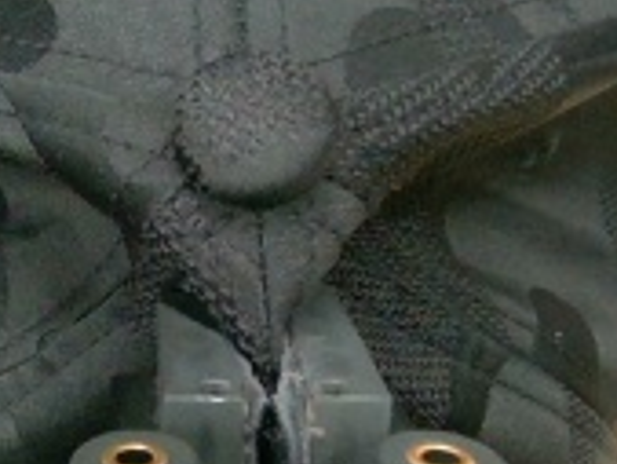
In this image, the depth of point (403, 151) is roughly 10.4 centimetres.
The photo places point (231, 126) at a depth of 9.9 centimetres.
The estimated depth of point (206, 330) from the camera is 9.4 centimetres.
Measured in 3D, the distance from point (45, 385) to point (403, 151) is 5.6 centimetres.
